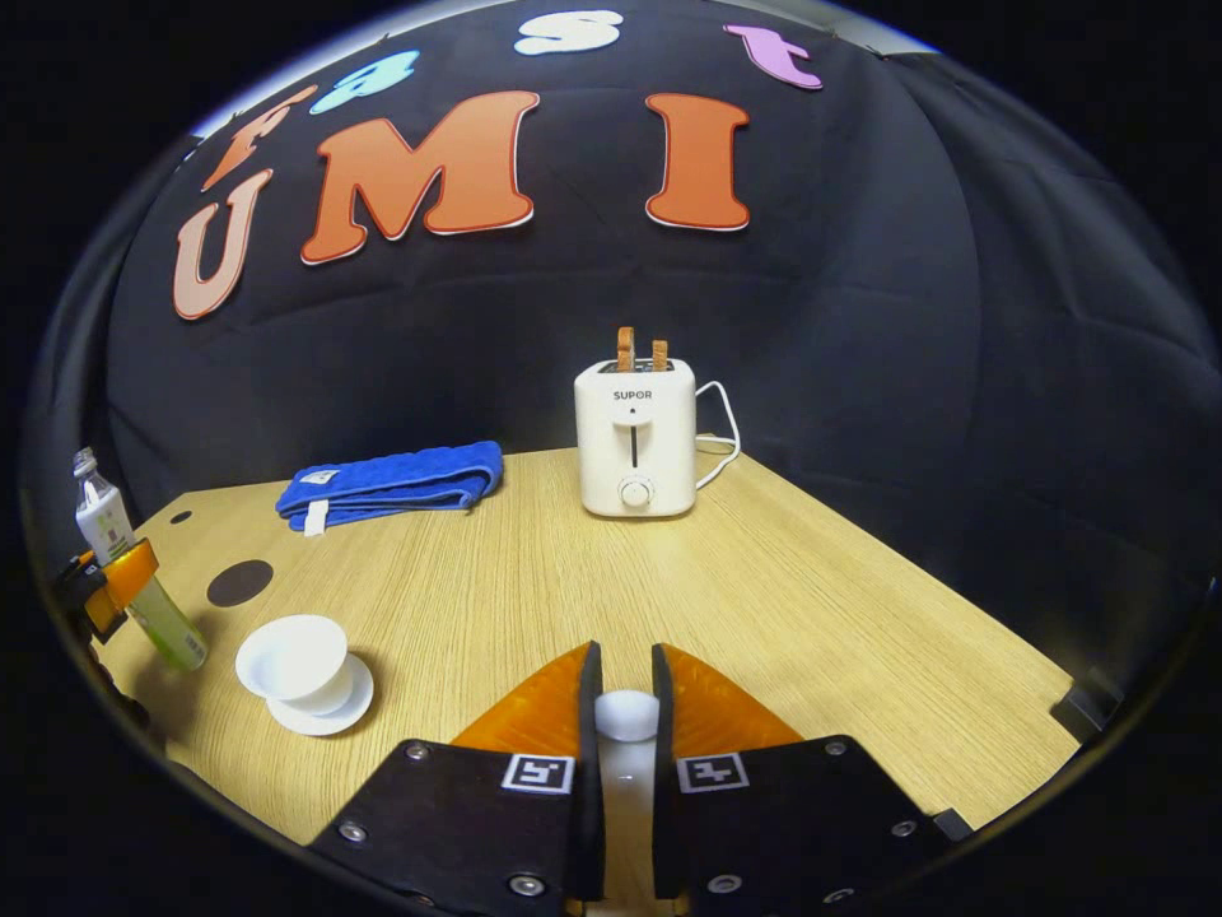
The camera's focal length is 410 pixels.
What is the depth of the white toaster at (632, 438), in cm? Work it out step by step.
Real span ≈ 12.6 cm
Opposite edges: (577, 438), (695, 438)
Span in the image = 695 − 577 = 118 px
Depth = focal length × real span / span in the image = 410 × 12.6 / 118 = 43.8 cm
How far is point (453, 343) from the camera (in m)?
0.574
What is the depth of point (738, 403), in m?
0.733
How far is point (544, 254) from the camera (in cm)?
53.6
